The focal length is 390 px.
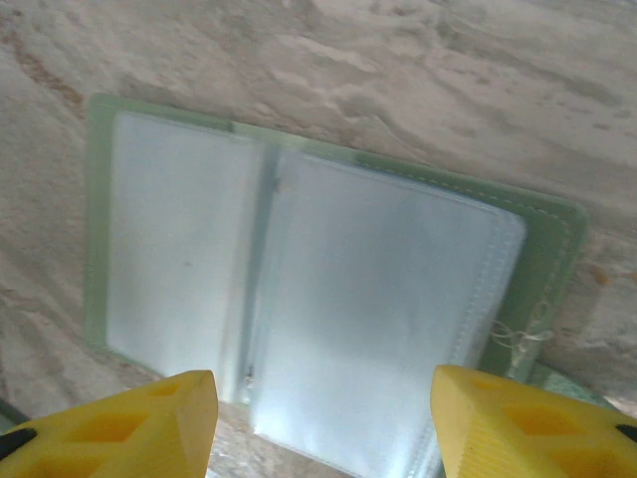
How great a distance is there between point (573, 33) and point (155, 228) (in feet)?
0.47

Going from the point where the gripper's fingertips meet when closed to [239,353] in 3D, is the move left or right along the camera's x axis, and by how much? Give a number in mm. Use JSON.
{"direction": "left", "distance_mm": 31}

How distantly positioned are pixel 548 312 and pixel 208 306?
0.371 feet

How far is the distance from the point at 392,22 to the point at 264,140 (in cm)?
5.0

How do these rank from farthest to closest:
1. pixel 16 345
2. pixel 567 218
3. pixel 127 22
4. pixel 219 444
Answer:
pixel 16 345, pixel 219 444, pixel 127 22, pixel 567 218

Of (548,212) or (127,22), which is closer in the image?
(548,212)

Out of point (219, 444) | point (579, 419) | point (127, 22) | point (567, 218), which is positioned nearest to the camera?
point (579, 419)

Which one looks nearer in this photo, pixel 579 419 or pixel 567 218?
pixel 579 419

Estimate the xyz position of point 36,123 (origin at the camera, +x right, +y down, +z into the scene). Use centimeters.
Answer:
(-12.9, -5.2, 17.5)

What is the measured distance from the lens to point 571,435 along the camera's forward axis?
0.204 ft

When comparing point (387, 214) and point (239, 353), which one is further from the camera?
point (239, 353)

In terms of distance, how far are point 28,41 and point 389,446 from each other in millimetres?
216

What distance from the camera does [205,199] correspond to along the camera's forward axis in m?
0.14

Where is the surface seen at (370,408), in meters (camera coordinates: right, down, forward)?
(0.016, 0.055, 0.125)

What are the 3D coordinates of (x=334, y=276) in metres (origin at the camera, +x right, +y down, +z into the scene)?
(0.005, 0.012, 0.122)

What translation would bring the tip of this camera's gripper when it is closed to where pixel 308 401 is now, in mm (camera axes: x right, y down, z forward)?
(-5, 21, 41)

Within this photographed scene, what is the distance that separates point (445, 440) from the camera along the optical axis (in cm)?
8.6

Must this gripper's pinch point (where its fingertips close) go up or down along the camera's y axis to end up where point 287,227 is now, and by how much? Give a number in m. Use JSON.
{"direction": "up", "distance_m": 0.039}

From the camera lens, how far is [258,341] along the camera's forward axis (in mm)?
141

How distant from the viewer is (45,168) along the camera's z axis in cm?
17.8

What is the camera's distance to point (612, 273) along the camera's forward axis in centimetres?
9.0

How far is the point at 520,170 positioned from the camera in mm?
94

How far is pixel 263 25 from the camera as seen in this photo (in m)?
0.12

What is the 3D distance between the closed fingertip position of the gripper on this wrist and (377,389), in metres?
0.04

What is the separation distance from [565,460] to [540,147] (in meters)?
0.07

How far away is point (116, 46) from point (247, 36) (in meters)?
0.06

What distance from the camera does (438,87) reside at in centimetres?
9.8
